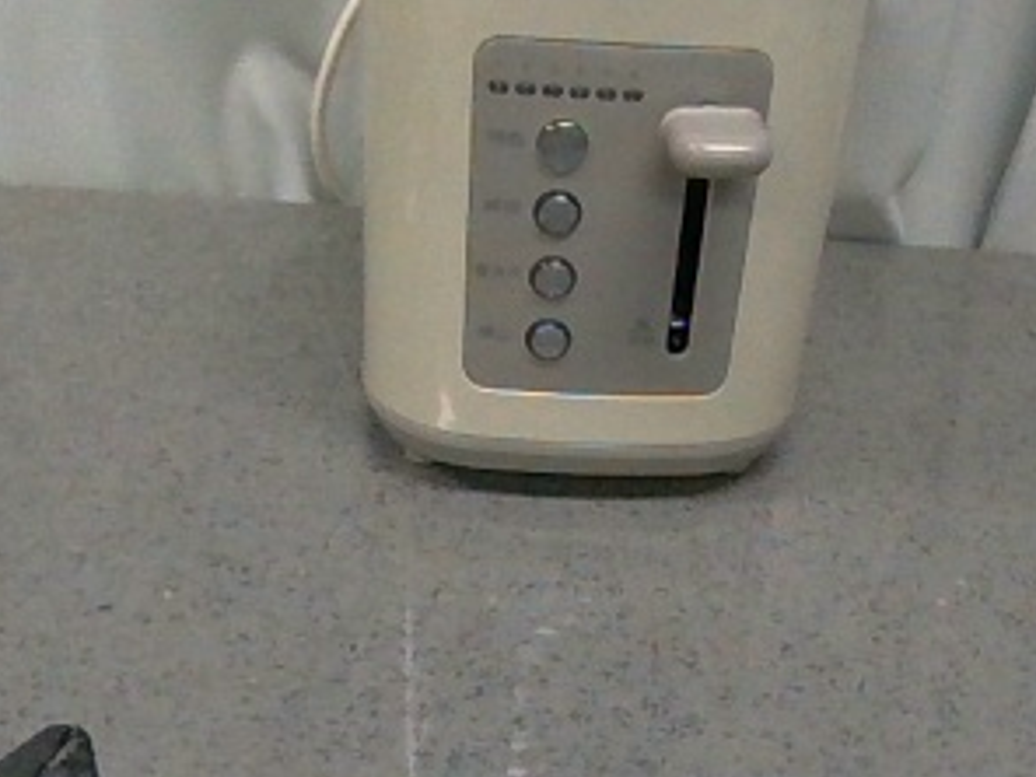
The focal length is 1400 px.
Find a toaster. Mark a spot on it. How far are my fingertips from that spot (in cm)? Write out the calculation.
Where the fingertips would meet: at (676, 774), depth ≈ 10.2 cm
Toaster: at (617, 8), depth ≈ 39.0 cm
Forward = object depth - fingertip depth = 39.0 - 10.2 = 28.8 cm
Right of the fingertips ≈ 1.3 cm
Down from the fingertips ≈ -16.2 cm
Distance = √(forward² + right² + down²) = √(28.8² + 1.3² + (-16.2)²) = 33.1 cm
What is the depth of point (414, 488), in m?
0.490
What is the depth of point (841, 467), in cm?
52.0
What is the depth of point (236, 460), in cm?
49.9
